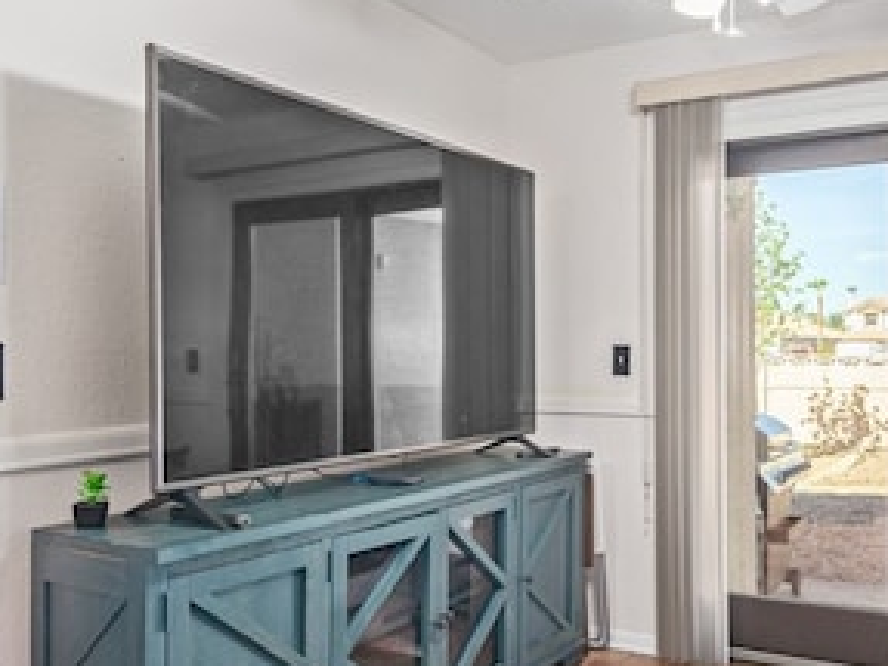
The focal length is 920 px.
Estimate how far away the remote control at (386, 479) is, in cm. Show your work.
Edge pixels: (349, 479), (422, 479)
Real span across the line of sight ≈ 22.3 cm
Apparent span = 422 - 349 = 73 px
Distance from the camera = focal length × real span / apparent span = 920 × 22.3 / 73 = 281.0 cm
